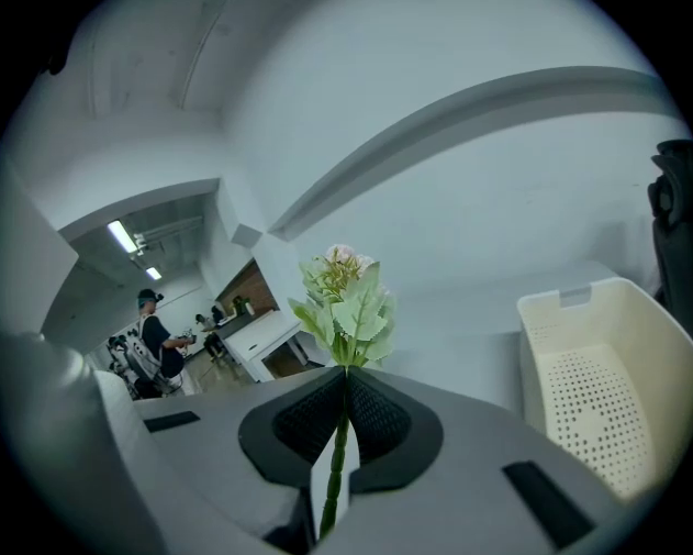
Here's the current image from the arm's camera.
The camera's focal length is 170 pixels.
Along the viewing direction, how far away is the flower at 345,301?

About 13.5 centimeters

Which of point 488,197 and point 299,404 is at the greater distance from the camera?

Point 488,197

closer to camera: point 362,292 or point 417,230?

Point 362,292

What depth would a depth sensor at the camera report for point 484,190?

About 54.1 centimeters

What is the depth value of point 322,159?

About 75.7 centimeters

